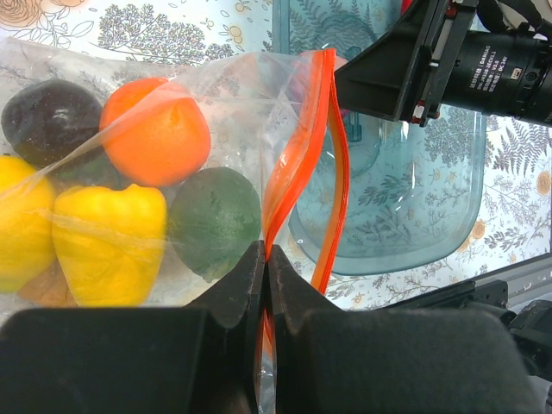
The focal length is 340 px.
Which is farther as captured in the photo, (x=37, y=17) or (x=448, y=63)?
(x=37, y=17)

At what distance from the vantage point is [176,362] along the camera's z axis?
29mm

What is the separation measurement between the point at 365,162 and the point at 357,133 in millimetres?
36

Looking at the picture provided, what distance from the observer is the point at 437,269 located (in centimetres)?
47.0

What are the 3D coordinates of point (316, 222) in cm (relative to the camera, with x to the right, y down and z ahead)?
(5.4, 1.4, 38.0)

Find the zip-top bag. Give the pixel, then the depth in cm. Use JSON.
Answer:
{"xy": [216, 95], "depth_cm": 32.1}

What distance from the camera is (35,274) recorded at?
0.21 meters

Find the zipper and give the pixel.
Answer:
(297, 138)

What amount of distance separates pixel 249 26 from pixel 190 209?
0.21 metres

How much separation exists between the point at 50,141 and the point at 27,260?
81 mm

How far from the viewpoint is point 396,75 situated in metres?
0.25

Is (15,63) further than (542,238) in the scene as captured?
No

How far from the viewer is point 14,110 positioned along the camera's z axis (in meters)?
0.23

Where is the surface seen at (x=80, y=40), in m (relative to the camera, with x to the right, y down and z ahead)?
(-0.155, -0.139, 0.274)

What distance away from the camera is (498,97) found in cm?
23.5

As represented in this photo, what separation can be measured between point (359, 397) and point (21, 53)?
1.098ft

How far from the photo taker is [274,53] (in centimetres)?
34.2

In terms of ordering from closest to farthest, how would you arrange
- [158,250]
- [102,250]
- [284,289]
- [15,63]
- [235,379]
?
1. [235,379]
2. [284,289]
3. [102,250]
4. [158,250]
5. [15,63]

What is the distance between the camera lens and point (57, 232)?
20.4cm
